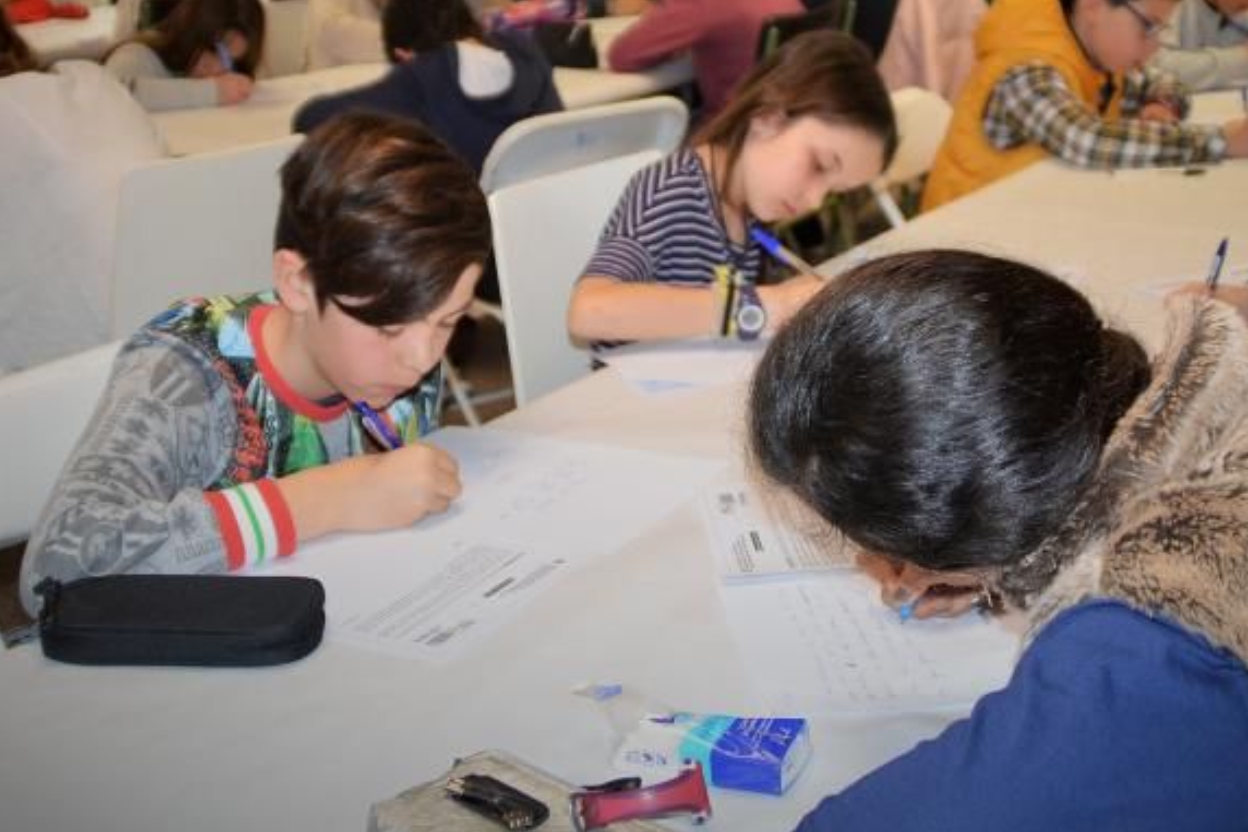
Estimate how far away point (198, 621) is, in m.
1.48
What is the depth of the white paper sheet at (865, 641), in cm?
150.5
